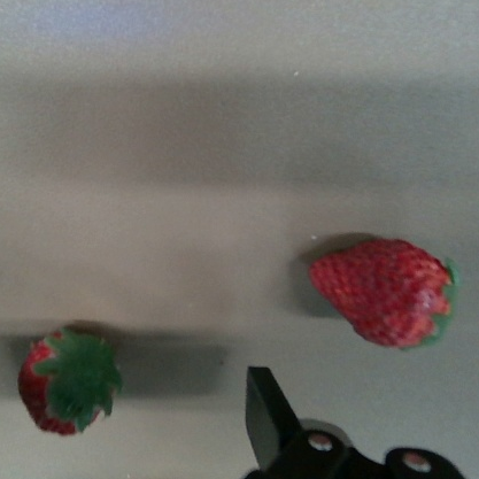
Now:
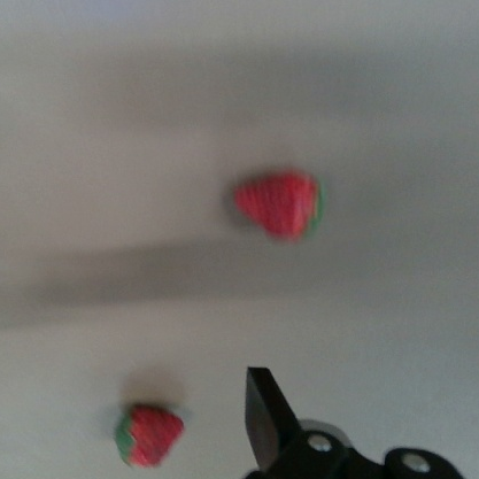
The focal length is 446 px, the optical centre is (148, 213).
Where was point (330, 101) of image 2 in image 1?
[475, 157]
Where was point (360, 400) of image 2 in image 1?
out of view
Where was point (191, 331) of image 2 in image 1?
[218, 452]
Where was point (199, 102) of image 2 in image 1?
[280, 137]
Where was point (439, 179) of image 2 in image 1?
out of view
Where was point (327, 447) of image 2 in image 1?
on the gripper
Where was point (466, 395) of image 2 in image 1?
out of view
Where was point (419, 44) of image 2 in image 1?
out of view
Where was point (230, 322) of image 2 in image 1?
hidden
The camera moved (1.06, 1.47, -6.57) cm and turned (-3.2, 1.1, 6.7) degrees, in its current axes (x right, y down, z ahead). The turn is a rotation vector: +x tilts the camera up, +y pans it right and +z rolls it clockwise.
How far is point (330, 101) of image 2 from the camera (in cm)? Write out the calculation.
Match in image 1: (475, 157)
Lens distortion: small
Corrected for the turn = (475, 157) rotated by (3.2, -1.1, -6.7) degrees = (455, 95)
Shift in x = 455 - 330 = 125 px
Pixels from centre = 455 - 148 = 307 px
Depth = (focal length * move right - pixels from centre * move ahead) / shift = (446 * 1.06 - 307 * (-6.57)) / 125 = (472.76 - (-2016.99)) / 125 = 2489.75 / 125 = 19.9 cm
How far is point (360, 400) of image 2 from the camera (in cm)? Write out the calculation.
Match in image 1: out of view, so can't triangulate
Depth: about 26.5 cm
